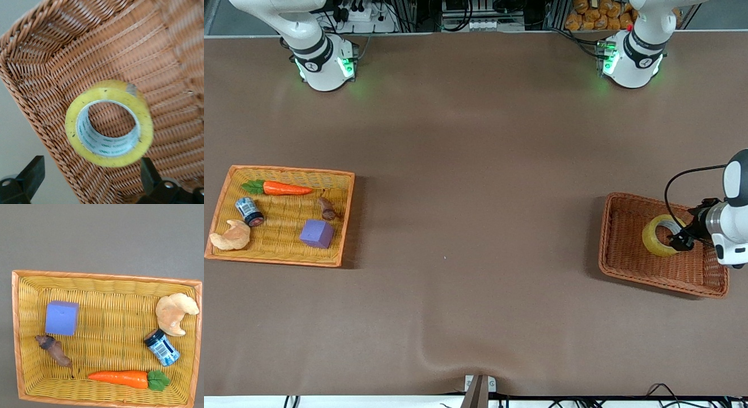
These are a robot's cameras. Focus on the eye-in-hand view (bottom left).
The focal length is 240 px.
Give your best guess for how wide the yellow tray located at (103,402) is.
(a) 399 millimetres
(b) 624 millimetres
a
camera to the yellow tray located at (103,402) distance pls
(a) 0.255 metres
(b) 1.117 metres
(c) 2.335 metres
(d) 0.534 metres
d
